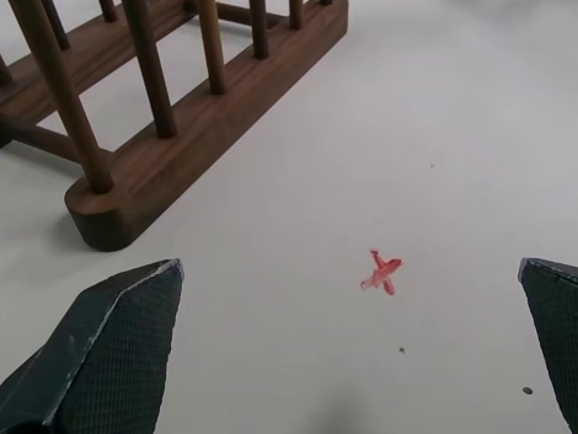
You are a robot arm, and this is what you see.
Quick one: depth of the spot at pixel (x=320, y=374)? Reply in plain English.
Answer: The spot at pixel (x=320, y=374) has a depth from the camera of 142 mm.
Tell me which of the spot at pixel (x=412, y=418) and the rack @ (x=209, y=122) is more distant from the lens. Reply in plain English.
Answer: Of the spot at pixel (x=412, y=418) and the rack @ (x=209, y=122), the one sitting further away is the rack @ (x=209, y=122).
